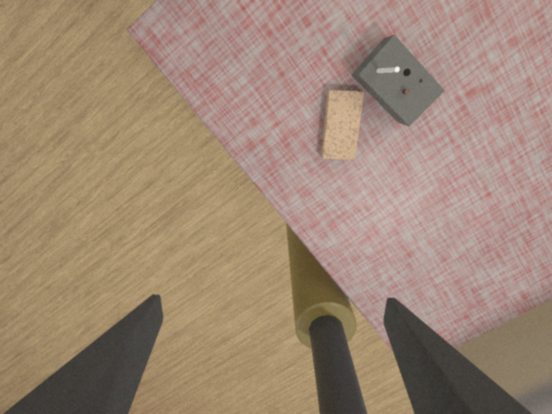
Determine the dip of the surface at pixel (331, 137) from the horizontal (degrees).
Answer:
0°
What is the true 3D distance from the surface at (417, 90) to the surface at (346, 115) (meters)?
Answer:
0.076 m
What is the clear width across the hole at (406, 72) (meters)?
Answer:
0.008 m
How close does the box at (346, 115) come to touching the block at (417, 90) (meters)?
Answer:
0.004 m
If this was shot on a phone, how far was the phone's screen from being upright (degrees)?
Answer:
69°
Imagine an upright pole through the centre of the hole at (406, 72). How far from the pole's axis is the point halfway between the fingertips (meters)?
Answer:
0.159 m
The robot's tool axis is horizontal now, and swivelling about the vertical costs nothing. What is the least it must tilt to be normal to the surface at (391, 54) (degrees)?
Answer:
90°
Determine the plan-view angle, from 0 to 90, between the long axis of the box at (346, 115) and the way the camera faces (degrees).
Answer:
4°
